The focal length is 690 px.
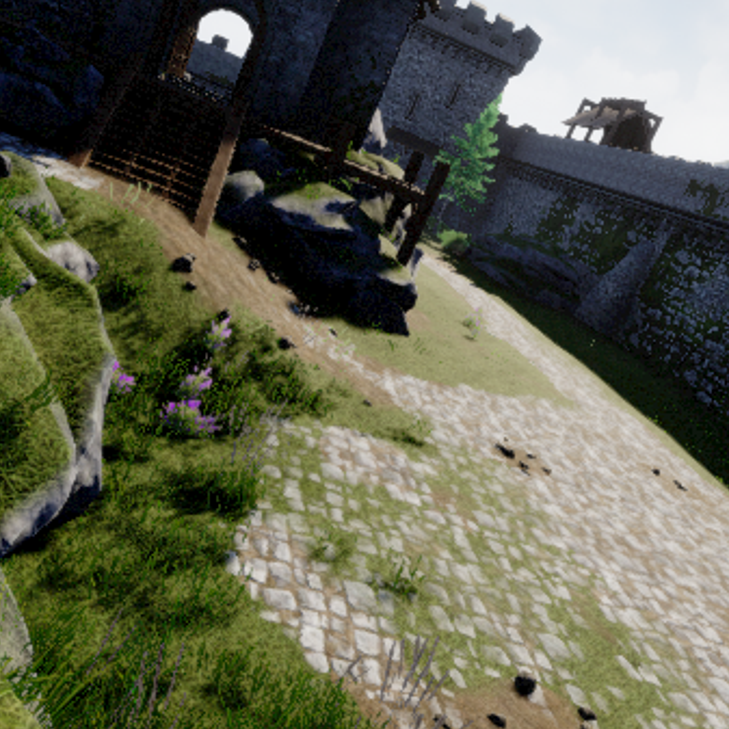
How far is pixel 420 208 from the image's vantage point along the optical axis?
20.1m

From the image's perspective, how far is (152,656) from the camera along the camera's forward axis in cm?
607

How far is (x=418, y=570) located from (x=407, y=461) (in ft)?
10.3

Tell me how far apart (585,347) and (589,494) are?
63.7 ft

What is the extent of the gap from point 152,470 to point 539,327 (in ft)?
86.9

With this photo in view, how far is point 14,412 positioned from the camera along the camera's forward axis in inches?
249

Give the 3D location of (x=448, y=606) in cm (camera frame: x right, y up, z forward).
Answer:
(104, -306, 923)

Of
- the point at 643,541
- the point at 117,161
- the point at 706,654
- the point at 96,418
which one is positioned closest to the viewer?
the point at 96,418

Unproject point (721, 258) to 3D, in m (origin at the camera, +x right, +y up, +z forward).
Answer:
(17.23, 5.32, 34.91)

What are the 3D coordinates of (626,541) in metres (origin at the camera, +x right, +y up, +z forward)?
(4.82, -3.25, 13.62)

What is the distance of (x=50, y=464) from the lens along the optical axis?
21.0 feet

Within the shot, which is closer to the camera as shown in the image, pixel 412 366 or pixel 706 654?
pixel 706 654

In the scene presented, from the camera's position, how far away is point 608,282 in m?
40.5

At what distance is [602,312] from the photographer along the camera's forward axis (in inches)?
1589

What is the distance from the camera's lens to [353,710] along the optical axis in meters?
6.59

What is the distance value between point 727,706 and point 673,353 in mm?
28577

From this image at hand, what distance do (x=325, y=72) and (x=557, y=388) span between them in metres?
13.2

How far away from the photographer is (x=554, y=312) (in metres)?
39.9

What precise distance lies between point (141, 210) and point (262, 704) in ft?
34.9

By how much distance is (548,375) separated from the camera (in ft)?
78.4

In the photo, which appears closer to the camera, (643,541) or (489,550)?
(489,550)

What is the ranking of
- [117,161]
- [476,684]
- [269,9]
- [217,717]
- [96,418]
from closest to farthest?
[217,717] < [96,418] < [476,684] < [117,161] < [269,9]

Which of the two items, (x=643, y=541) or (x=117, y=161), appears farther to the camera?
(x=117, y=161)
